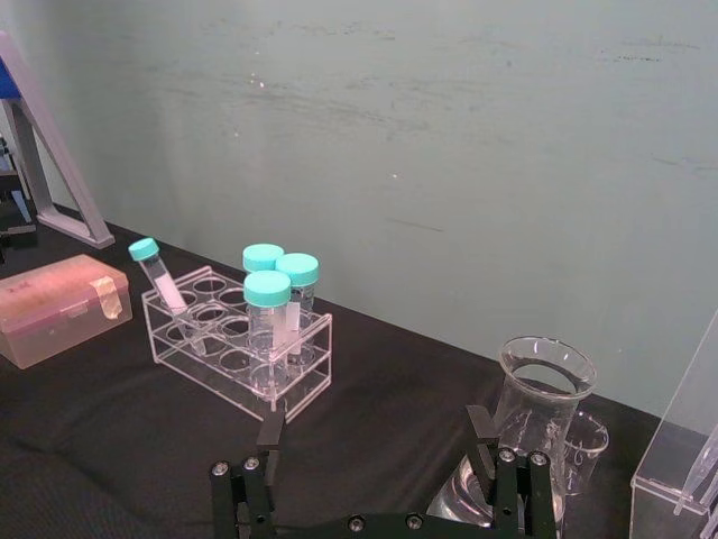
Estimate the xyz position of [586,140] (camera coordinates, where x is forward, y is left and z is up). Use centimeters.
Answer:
(63.4, -33.1, 18.8)

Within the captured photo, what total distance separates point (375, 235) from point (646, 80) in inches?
19.97

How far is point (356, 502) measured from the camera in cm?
30.3

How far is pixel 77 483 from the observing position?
11.89 inches

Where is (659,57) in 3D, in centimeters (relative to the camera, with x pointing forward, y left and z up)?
(55.4, -38.2, 27.0)

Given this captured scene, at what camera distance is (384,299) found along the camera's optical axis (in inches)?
37.74

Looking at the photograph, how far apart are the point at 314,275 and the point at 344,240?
1.984 feet

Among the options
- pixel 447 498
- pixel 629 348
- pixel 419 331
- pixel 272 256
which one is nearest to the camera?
pixel 447 498

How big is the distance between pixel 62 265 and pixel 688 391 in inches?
22.37

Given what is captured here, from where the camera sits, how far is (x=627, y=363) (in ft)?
2.41

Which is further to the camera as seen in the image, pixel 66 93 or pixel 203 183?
pixel 66 93

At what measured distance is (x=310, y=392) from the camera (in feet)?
1.28

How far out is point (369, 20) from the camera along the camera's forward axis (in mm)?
737

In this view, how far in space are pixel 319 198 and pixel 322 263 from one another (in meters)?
0.15

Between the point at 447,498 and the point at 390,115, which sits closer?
the point at 447,498

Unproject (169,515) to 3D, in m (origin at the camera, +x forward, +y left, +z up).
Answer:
(0.286, 0.122, -0.160)

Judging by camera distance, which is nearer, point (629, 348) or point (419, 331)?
point (629, 348)

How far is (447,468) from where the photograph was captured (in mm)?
331

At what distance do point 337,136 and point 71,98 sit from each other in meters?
0.91

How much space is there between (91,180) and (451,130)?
1191mm

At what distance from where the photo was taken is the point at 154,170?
1196 mm

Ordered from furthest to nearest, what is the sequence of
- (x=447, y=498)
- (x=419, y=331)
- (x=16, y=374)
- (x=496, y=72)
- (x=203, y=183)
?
(x=203, y=183), (x=419, y=331), (x=496, y=72), (x=16, y=374), (x=447, y=498)

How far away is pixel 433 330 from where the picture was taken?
0.92 metres
